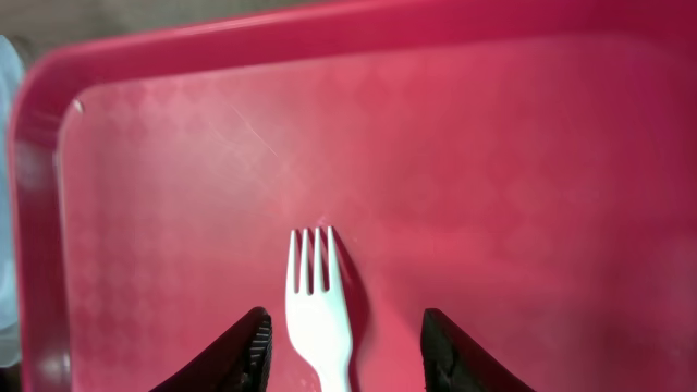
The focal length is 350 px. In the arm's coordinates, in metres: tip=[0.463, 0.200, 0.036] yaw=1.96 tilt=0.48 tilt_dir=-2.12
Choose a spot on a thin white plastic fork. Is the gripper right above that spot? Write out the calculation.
Thin white plastic fork: at (318, 322)
Going straight down, the gripper lands at: (377, 282)
Offset right in the picture ≈ -0.020 m
Offset up in the picture ≈ -0.014 m
Picture right, in the arm's axes = (cos(yaw), sin(yaw)) = (cos(1.96), sin(1.96)) = (-0.379, 0.925)
Picture up, in the arm's axes = (-sin(yaw), cos(yaw)) = (-0.925, -0.379)
Move = offset right × picture right + offset up × picture up = -0.020 × (-0.379, 0.925) + (-0.014) × (-0.925, -0.379) = (0.021, -0.013) m
Target = tip + move = (0.463, 0.200) + (0.021, -0.013) = (0.484, 0.187) m
Length of the move = √(0.021² + (-0.013)²) = 0.025 m
Lined up (within 0.02 m)? 0.025 ≥ 0.02, so no
